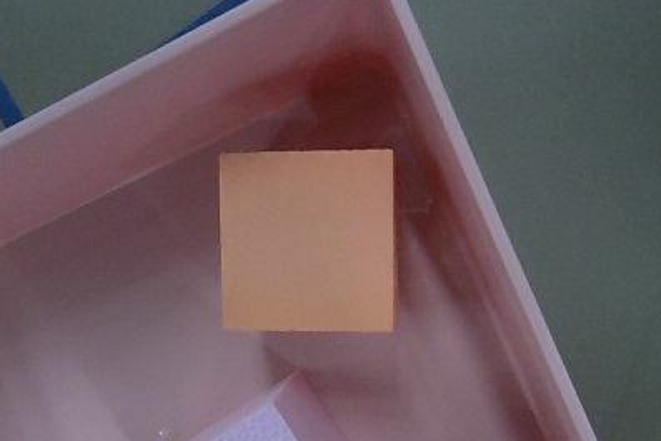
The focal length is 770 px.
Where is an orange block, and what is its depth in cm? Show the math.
Pixel: (308, 217)
Edge pixels: (308, 152), (308, 330)
Size in pixels = 330 − 152 = 178 px
Physical size ≈ 6.3 cm
Distance = focal length × physical size / size in pixels = 770 × 6.3 / 178 = 27.3 cm
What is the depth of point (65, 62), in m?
0.34
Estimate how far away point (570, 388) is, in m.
0.22
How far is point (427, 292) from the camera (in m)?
0.33
